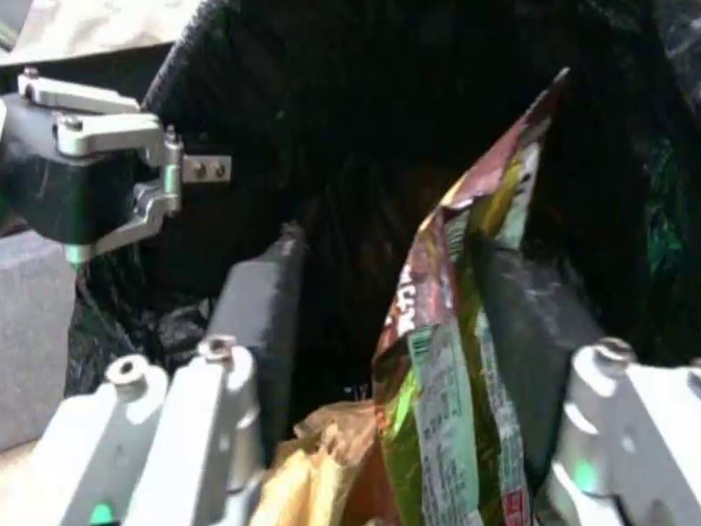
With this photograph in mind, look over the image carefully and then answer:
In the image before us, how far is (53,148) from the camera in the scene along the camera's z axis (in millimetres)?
160

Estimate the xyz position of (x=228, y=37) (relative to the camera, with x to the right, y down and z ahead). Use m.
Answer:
(-0.060, -0.083, 0.212)

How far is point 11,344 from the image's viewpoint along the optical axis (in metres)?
0.452

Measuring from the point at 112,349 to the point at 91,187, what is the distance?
0.072m

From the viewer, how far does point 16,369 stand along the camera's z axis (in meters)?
0.463

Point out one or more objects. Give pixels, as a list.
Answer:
- snack packet (447, 335)

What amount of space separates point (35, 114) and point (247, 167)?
0.104m

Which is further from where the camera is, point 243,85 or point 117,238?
point 243,85

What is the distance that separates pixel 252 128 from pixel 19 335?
0.380 m

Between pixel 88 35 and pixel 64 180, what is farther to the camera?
pixel 88 35

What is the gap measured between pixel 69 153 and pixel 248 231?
116 millimetres

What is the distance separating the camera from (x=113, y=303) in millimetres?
213

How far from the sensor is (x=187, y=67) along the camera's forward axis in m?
0.208

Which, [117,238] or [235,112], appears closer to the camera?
[117,238]

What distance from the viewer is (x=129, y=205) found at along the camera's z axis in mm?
183

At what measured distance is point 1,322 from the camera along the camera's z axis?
44.1 centimetres

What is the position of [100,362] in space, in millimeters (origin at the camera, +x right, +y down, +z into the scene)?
(-121, 36, 209)

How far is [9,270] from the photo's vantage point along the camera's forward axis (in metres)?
0.432
